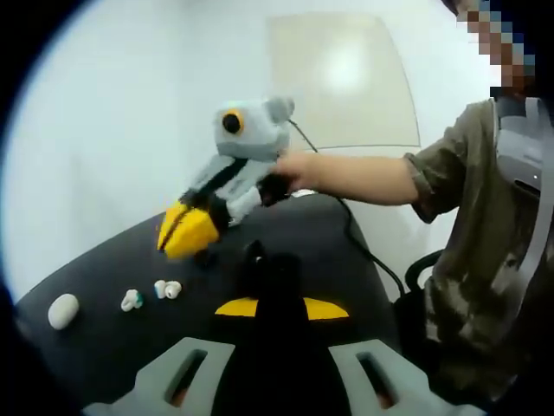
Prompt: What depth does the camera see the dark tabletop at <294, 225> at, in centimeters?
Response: 30.1 cm

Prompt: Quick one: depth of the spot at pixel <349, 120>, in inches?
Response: 24.0 in

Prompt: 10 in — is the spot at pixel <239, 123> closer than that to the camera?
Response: yes

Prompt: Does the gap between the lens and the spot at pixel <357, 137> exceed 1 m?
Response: no

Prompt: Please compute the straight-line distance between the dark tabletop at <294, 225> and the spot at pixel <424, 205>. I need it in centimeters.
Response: 24.0 cm

